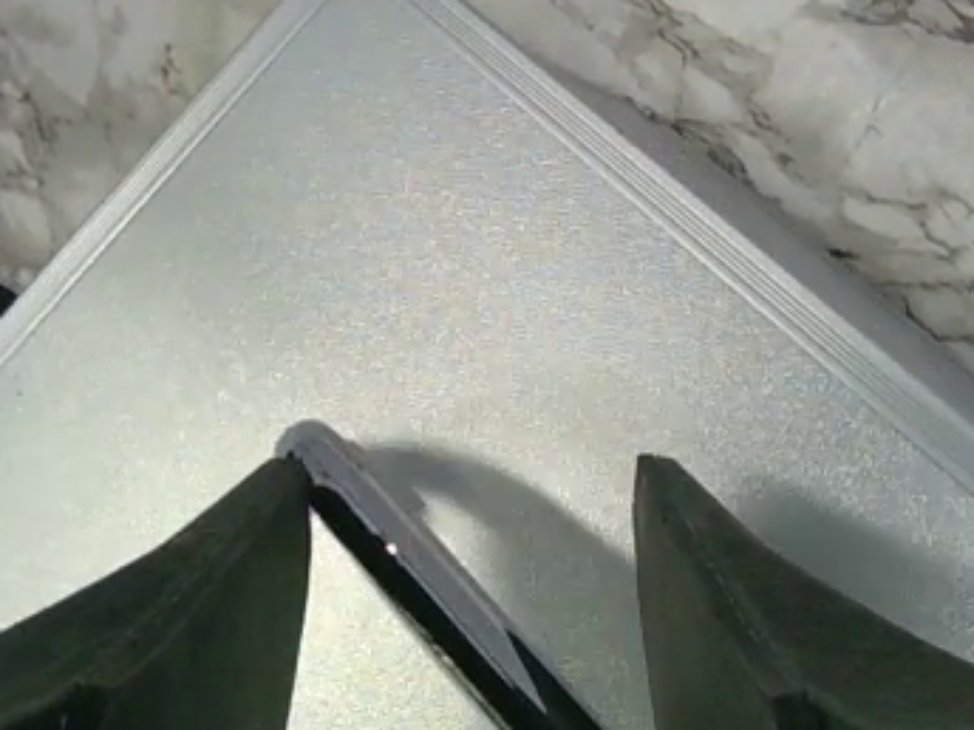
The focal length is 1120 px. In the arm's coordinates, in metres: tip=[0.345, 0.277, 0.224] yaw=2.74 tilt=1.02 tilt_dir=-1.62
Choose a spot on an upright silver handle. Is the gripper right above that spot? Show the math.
Upright silver handle: at (457, 598)
Spot straight below the gripper: (587, 465)
Gap right in the image ≈ -0.011 m
Gap up in the image ≈ -0.019 m
Image right, in the arm's axes = (cos(yaw), sin(yaw)) = (cos(2.74), sin(2.74)) = (-0.920, 0.391)
Image up, in the arm's axes = (-sin(yaw), cos(yaw)) = (-0.391, -0.920)
Move = gap right × image right + gap up × image up = -0.011 × (-0.920, 0.391) + (-0.019) × (-0.391, -0.920) = (0.018, 0.013) m
New position = tip + move = (0.345, 0.277) + (0.018, 0.013) = (0.363, 0.290) m
Distance to move = √(0.018² + 0.013²) = 0.022 m
Lined up (within 0.02 m)? 0.022 ≥ 0.02, so no
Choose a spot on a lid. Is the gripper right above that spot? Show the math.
Lid: at (457, 216)
Spot straight below the gripper: (587, 465)
Gap right in the image ≈ -0.027 m
Gap up in the image ≈ 0.043 m
Image right, in the arm's axes = (cos(yaw), sin(yaw)) = (cos(2.74), sin(2.74)) = (-0.920, 0.391)
Image up, in the arm's axes = (-sin(yaw), cos(yaw)) = (-0.391, -0.920)
Move = gap right × image right + gap up × image up = -0.027 × (-0.920, 0.391) + 0.043 × (-0.391, -0.920) = (0.008, -0.050) m
New position = tip + move = (0.345, 0.277) + (0.008, -0.050) = (0.353, 0.227) m
Distance to move = √(0.008² + (-0.050)²) = 0.051 m
Lined up (within 0.02 m)? 0.051 ≥ 0.02, so no
